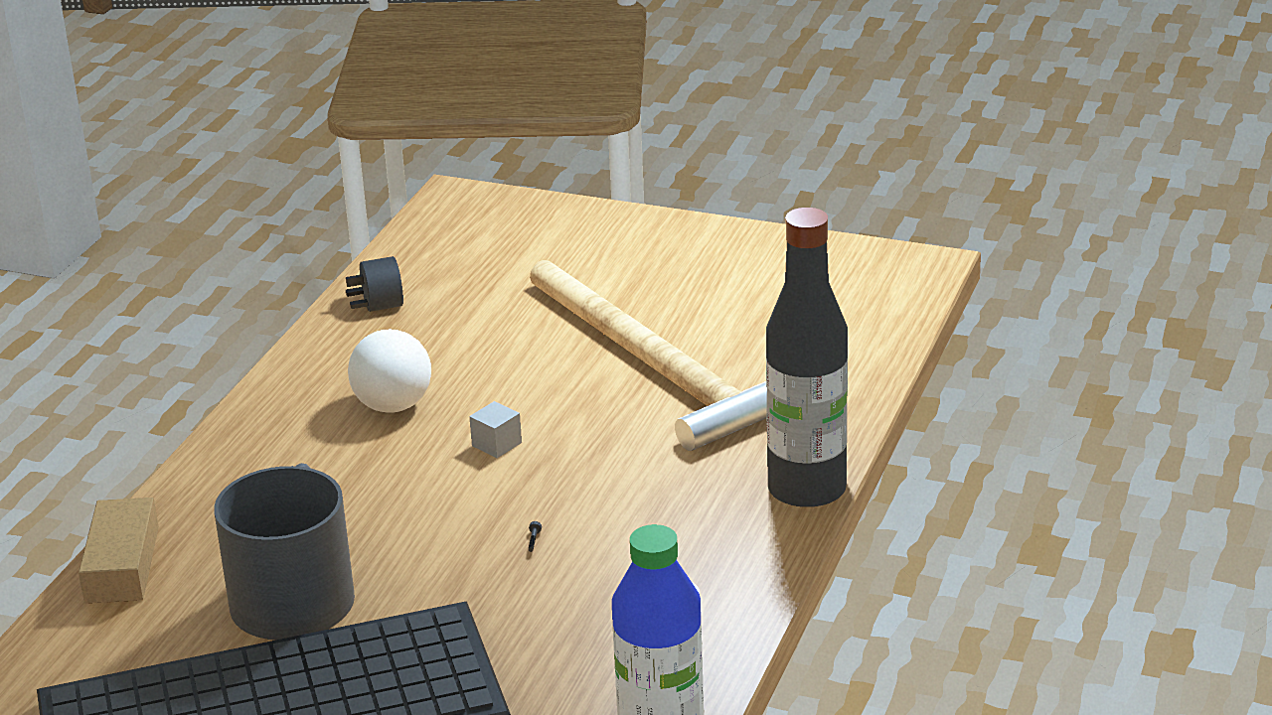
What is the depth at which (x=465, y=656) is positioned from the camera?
1.662 meters

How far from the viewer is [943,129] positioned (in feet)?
14.180

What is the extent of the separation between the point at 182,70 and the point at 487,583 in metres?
3.082

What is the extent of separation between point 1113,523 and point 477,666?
180.3 cm

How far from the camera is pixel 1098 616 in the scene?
10.238ft

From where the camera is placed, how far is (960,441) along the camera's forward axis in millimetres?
3474

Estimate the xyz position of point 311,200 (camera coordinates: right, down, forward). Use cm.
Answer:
(-55.8, -27.1, 418.2)

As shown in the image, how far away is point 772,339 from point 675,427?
16.5 centimetres

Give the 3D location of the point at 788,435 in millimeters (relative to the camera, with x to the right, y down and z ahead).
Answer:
(113, 58, 1798)

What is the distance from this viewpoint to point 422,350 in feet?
6.373

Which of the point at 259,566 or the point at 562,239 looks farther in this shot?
the point at 562,239

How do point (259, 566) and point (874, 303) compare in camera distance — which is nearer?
point (259, 566)

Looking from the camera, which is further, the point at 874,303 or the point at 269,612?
the point at 874,303

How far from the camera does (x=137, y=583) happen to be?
175.0 centimetres

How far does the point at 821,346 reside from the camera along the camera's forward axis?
1.755 metres

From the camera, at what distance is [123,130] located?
4.443 m

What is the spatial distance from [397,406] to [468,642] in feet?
1.025
